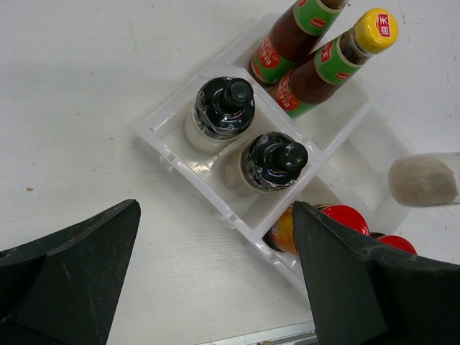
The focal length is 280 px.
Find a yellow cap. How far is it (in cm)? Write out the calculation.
Pixel: (376, 29)
Edges: (360, 46), (392, 15)
Span in the image = √((392 - 360)² + (46 - 15)²) = 45 px
Physical span ≈ 3.3 cm
Distance = focal length × physical span / span in the image = 280 × 3.3 / 45 = 20.5 cm
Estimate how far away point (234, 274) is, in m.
0.372
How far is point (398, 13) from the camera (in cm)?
47.9
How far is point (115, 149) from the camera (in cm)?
34.2
